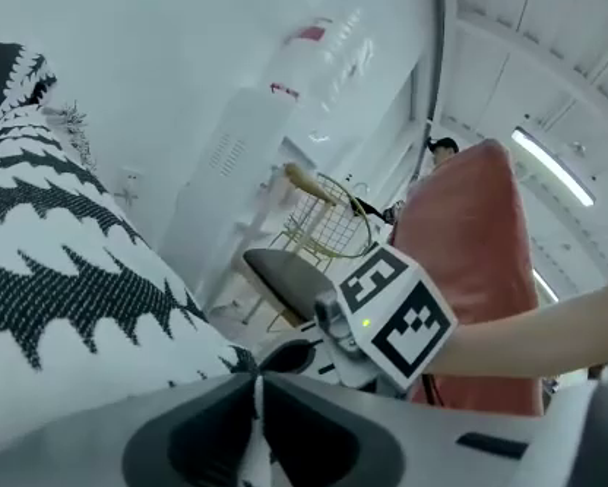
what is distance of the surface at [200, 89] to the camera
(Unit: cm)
approx. 55 centimetres
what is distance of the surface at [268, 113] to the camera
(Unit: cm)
approx. 60 centimetres
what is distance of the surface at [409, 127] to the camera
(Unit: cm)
approx. 307 centimetres
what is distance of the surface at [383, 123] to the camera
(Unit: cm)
approx. 241 centimetres
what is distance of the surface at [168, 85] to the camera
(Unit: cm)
approx. 47 centimetres
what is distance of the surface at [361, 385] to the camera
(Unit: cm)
approx. 13 centimetres
